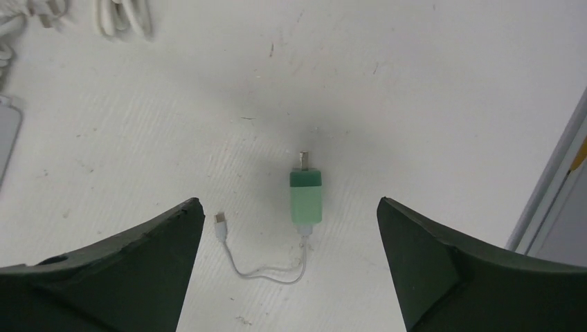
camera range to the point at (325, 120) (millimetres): 288
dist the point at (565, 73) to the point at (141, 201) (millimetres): 434
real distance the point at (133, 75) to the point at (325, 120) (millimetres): 187
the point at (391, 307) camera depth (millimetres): 290
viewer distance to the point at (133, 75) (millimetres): 280
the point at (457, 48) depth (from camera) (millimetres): 288
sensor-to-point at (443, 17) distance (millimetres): 285
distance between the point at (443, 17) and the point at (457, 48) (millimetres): 33
